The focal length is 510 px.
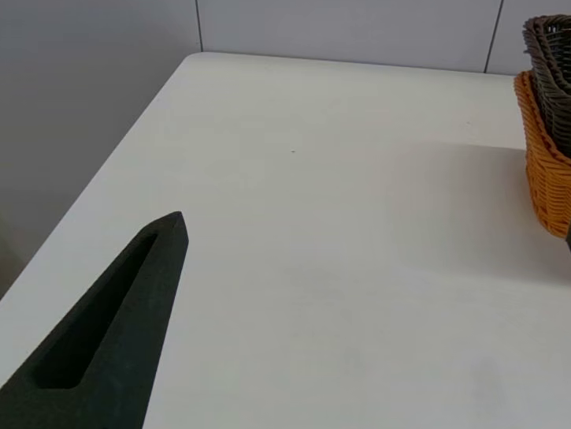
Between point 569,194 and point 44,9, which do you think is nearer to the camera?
point 569,194

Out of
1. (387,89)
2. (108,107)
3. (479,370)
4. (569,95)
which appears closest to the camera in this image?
(479,370)

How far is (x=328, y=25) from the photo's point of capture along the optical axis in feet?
2.251

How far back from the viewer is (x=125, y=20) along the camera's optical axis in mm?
721

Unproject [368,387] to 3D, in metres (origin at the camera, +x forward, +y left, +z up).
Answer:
(0.315, -0.054, -0.111)

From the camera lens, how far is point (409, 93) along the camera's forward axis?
2.131 feet

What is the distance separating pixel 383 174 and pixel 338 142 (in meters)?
0.073

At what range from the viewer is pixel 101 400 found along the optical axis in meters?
0.078

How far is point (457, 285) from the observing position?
38.4 cm

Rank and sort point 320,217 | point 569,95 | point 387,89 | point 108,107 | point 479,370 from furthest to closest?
point 108,107
point 387,89
point 320,217
point 569,95
point 479,370

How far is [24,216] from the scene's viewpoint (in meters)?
0.996

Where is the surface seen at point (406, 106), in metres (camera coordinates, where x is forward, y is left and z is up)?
(0.618, -0.149, 0.131)

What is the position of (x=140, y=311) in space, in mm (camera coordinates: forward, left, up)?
(94, 26, -18)

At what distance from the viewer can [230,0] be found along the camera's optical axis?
2.243ft

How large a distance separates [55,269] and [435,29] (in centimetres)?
53.9

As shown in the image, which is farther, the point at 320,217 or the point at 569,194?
the point at 320,217

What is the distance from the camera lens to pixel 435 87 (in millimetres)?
665

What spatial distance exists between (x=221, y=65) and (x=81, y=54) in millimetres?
212

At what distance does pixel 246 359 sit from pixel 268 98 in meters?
0.374

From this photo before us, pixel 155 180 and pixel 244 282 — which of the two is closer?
pixel 244 282

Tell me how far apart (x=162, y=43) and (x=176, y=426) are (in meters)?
0.573

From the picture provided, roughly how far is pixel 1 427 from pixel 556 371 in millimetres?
343

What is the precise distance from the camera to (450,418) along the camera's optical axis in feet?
0.972
